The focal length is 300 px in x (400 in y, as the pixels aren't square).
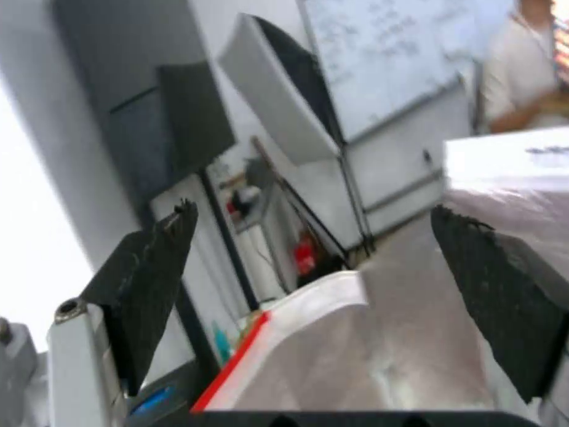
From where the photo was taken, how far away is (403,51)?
2.412 metres

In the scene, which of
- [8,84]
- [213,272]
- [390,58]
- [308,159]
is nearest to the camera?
[8,84]

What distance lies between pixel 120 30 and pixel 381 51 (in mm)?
2086

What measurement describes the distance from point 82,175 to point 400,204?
8.590 feet

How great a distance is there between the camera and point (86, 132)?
2.715 ft

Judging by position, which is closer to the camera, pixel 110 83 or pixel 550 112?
pixel 110 83

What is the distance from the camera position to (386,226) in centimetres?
288.2

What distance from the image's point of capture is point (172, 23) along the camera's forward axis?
1.213 m

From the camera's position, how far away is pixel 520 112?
1371 millimetres

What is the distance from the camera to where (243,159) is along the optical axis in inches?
113.98

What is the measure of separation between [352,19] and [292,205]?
1.275 m

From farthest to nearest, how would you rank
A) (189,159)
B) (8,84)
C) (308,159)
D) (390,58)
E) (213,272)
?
(390,58) → (308,159) → (213,272) → (189,159) → (8,84)

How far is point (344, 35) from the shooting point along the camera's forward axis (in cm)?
243.8

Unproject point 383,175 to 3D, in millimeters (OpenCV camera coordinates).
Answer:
(926, -268, 2797)

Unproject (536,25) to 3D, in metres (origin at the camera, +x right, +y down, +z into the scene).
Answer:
(1.203, -0.673, 1.412)

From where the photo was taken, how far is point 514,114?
4.593 feet

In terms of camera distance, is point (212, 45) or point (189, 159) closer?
point (189, 159)

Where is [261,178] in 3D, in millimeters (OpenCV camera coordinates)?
(-198, -225, 2621)

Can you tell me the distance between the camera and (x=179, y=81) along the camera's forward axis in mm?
1139

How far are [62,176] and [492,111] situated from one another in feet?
5.938

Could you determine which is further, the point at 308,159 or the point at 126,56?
the point at 308,159

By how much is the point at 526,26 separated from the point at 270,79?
4.163ft

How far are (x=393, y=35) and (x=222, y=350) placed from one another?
224.8 cm
